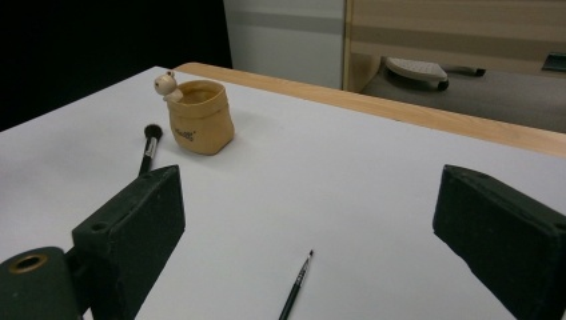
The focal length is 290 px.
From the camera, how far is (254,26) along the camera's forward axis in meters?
1.56

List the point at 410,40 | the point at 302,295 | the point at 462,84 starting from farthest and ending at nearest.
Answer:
1. the point at 462,84
2. the point at 410,40
3. the point at 302,295

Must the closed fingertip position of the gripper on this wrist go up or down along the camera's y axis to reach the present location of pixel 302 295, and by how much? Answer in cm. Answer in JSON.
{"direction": "down", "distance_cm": 10.2}

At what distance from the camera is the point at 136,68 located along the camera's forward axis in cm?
118.6

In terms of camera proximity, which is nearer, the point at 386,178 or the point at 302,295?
the point at 302,295

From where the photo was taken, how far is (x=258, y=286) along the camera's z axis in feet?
0.79

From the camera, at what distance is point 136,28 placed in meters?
1.14

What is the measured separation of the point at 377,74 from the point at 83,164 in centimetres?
197.0

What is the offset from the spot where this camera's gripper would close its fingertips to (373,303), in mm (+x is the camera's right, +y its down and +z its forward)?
(61, 104, 109)

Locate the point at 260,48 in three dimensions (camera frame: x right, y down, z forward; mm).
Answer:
(-121, -625, 1632)

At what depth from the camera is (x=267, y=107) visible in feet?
1.58

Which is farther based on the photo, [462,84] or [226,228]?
[462,84]

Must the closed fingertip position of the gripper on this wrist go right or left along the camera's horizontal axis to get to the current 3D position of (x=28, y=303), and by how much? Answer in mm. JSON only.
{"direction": "left", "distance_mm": 51}

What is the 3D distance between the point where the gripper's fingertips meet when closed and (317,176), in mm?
230

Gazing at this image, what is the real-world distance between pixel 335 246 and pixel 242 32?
158.5cm

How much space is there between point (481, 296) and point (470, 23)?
50.85 inches

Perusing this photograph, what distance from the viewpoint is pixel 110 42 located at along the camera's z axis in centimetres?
107.3

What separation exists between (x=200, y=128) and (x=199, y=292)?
0.639 ft

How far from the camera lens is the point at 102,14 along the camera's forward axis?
102.6 centimetres

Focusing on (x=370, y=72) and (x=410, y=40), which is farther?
(x=370, y=72)

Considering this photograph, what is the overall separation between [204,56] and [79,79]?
1.995ft

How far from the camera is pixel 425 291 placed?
0.740 ft

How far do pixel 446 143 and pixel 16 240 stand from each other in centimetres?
50.0

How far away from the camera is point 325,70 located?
1568mm

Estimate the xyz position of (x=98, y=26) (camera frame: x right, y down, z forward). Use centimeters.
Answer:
(-65.7, -47.7, 102.6)

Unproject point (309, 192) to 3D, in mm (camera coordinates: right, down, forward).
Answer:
(29, 37, 320)

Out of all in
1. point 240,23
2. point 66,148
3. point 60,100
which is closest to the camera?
point 66,148
